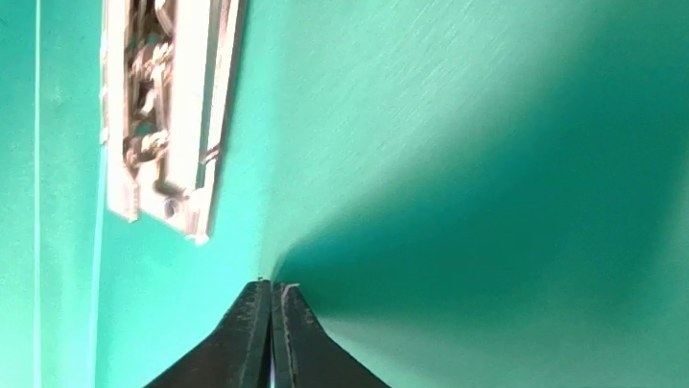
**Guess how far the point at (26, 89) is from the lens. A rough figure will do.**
17 cm

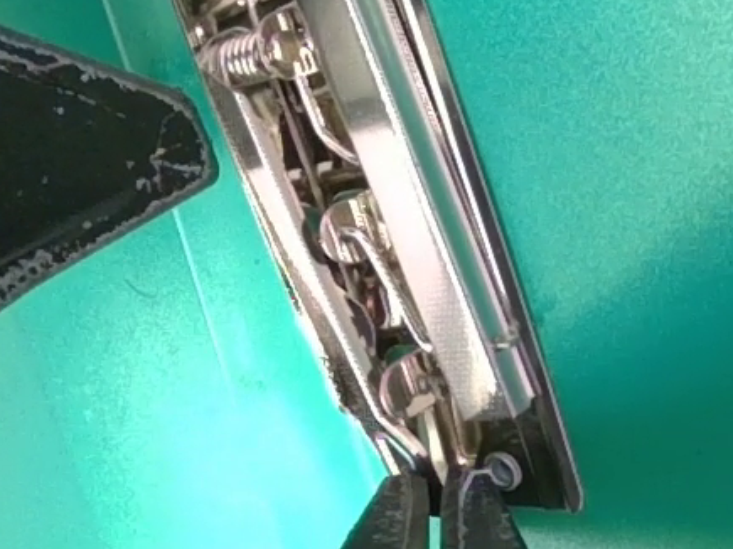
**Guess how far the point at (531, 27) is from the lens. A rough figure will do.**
12 cm

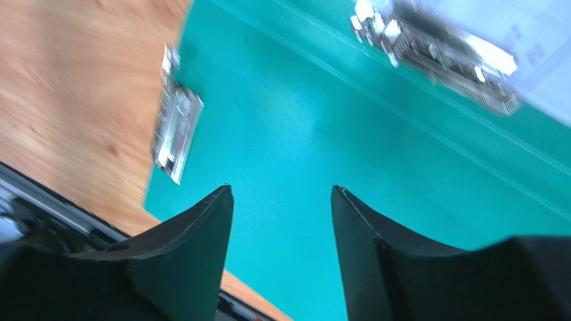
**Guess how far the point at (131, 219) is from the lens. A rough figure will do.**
34 cm

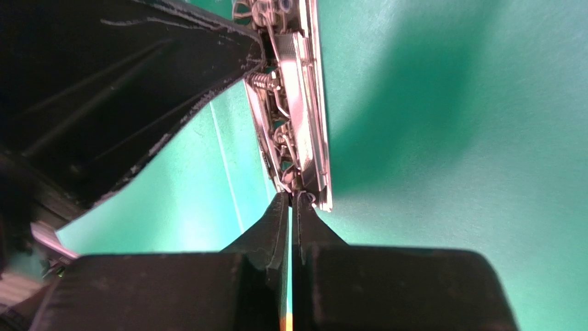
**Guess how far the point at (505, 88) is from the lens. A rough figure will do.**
9 cm

